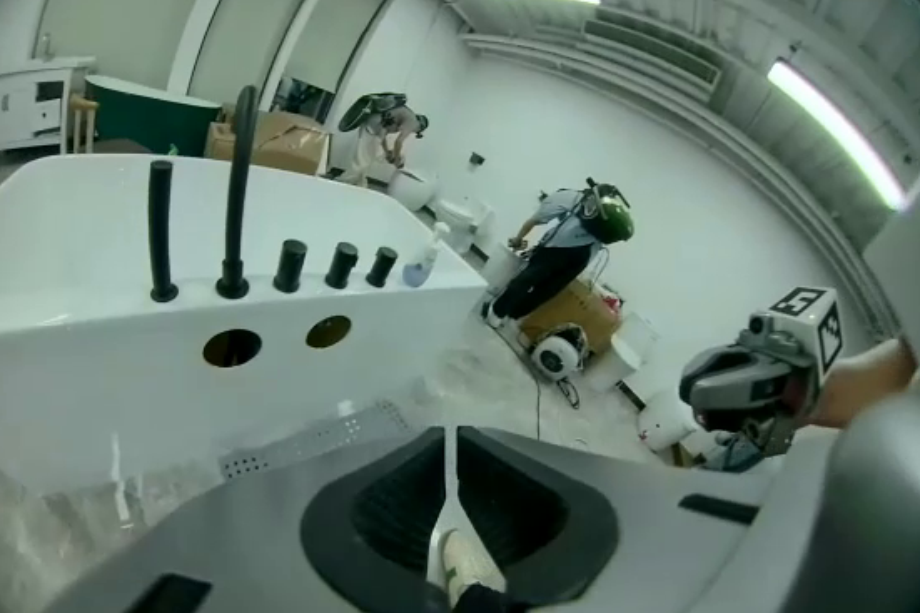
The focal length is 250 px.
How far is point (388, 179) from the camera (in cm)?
340.2
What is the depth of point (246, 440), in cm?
54.9
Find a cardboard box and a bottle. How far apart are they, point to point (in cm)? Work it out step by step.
Cardboard box: at (289, 141), depth ~ 131.4 cm
Bottle: at (414, 273), depth ~ 58.2 cm
Offset in the image plane ~ 140.2 cm
Depth offset = 131.4 - 58.2 = 73.2 cm
Total distance = sqrt(offset in the image plane**2 + depth offset**2) = sqrt(140.2**2 + 73.2**2) = 158.2 cm
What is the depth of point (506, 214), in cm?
291.2
